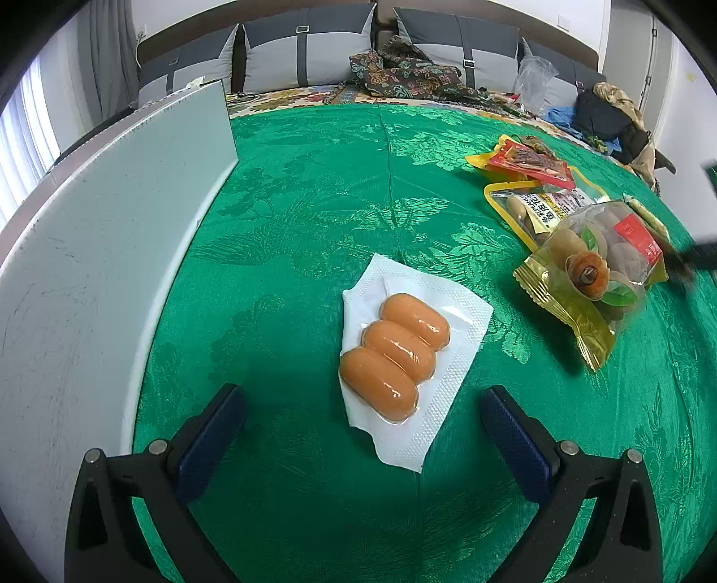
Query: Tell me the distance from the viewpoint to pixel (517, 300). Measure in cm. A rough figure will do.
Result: Its depth is about 14cm.
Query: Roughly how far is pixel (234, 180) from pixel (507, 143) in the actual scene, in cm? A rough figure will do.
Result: It comes to 28cm.
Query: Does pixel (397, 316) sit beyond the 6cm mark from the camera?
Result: yes
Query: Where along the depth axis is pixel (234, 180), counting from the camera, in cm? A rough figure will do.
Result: Estimated at 22cm.
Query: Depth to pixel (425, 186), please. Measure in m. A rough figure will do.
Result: Around 0.21m.
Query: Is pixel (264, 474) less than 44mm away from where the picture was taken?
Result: no
